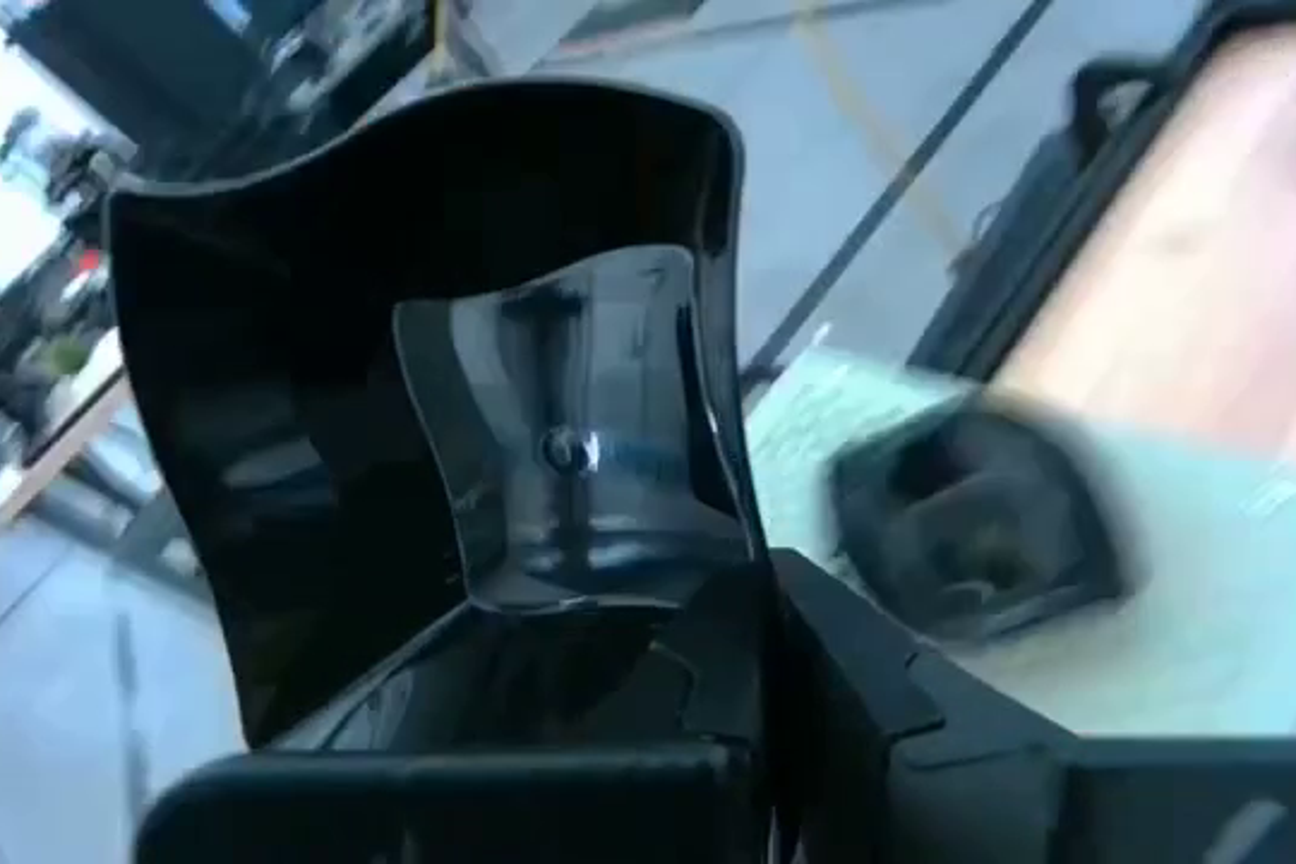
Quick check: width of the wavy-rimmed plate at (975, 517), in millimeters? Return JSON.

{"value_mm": 75}

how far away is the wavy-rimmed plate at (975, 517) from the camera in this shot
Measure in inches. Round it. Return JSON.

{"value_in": 10}

